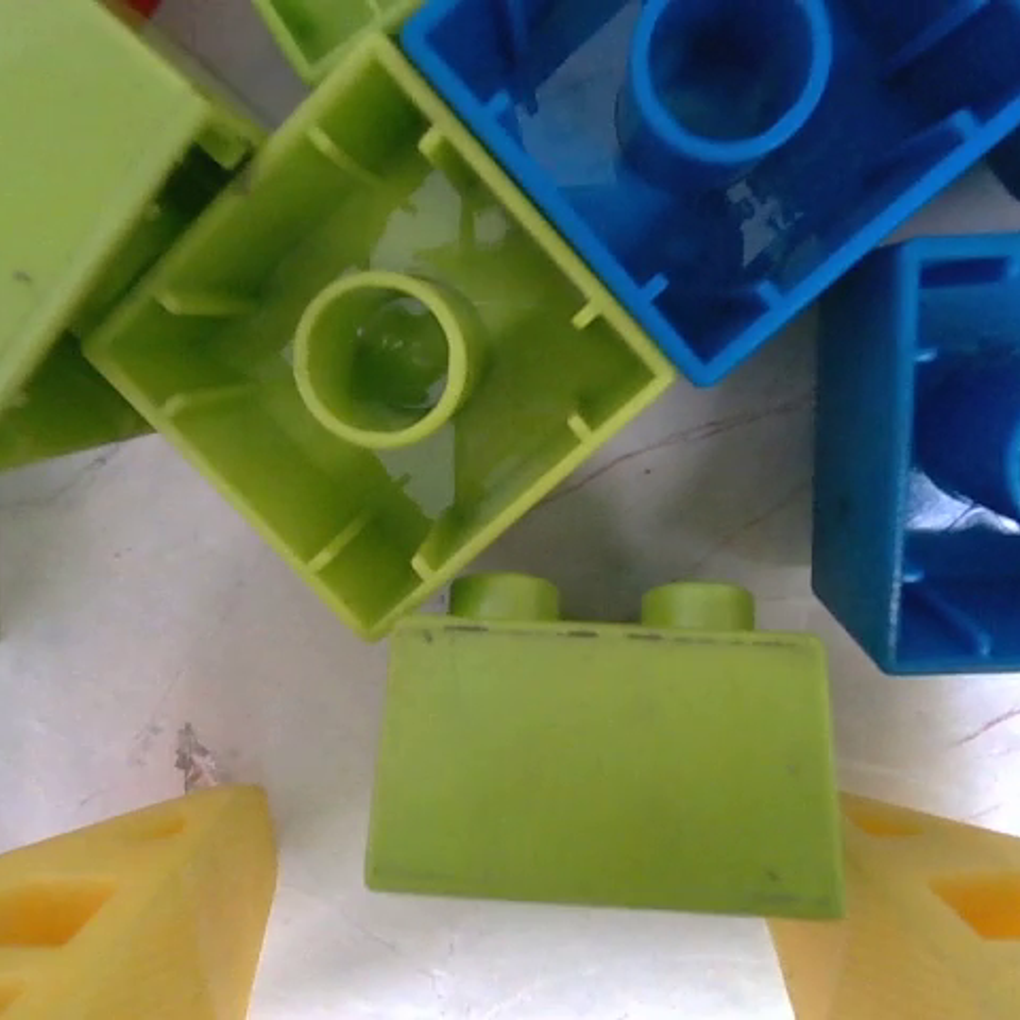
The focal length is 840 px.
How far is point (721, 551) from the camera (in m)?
0.085
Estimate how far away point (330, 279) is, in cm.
7.8
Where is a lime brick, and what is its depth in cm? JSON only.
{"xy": [598, 776], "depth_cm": 5.9}
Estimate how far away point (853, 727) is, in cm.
8.8
